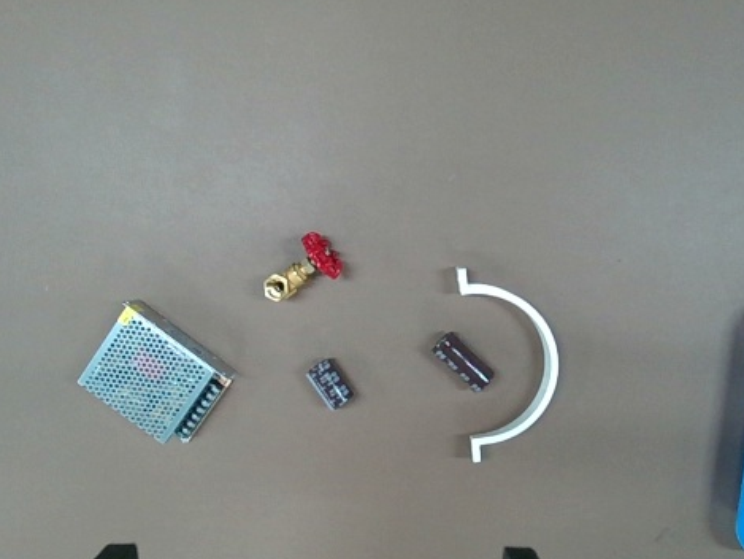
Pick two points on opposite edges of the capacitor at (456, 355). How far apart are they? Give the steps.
Actual size ≈ 7.0 cm
Opposite edges: (438, 337), (487, 387)
Apparent size = √((487 − 438)² + (387 − 337)²) = 70 px
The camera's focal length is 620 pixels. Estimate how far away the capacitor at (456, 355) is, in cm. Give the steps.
Distance = focal length × actual size ÷ apparent size = 620 × 7.0 ÷ 70 = 62.0 cm
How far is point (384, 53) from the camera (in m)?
0.59
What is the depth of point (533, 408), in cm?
62.2
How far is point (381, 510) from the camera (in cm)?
66.9
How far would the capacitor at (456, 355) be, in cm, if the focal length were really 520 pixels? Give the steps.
Distance = focal length × actual size ÷ apparent size = 520 × 7.0 ÷ 70 = 52.0 cm
